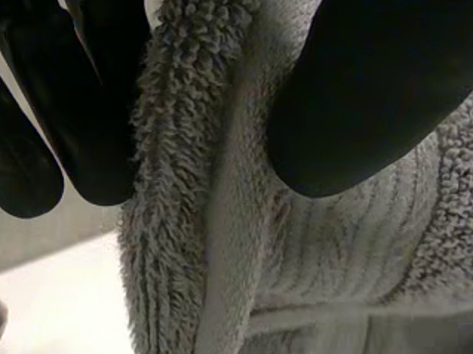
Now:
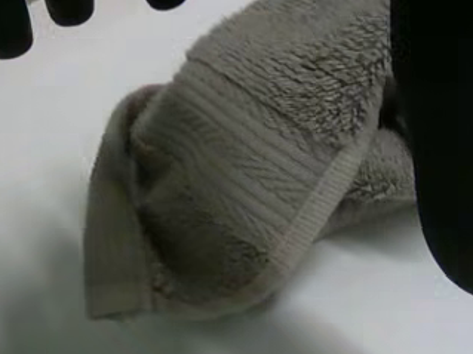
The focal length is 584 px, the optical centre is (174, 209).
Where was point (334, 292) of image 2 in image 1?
out of view
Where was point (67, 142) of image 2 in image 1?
out of view
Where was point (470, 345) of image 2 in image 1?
out of view
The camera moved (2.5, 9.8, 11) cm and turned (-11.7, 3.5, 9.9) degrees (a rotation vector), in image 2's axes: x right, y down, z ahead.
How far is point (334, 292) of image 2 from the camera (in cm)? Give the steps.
Match in image 1: out of view, so can't triangulate
Depth by eye: about 17.3 cm
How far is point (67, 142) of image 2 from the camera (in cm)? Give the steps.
Match in image 1: out of view, so can't triangulate
Depth by eye: about 29.9 cm
